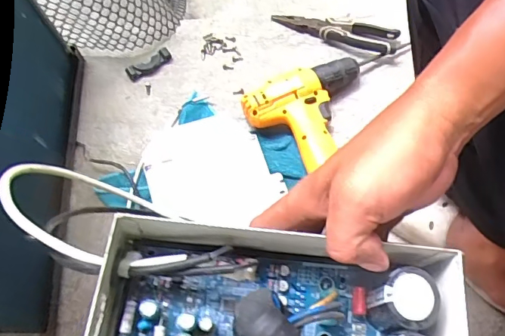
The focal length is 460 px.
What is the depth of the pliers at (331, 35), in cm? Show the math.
Opposite edges: (271, 20), (403, 45)
Real size parallel to the image plane ~ 21.2 cm
Size in pixels = sqrt((403 - 271)**2 + (45 - 20)**2) = 134 px
Depth = focal length * real size / size in pixels = 460 * 21.2 / 134 = 72.8 cm
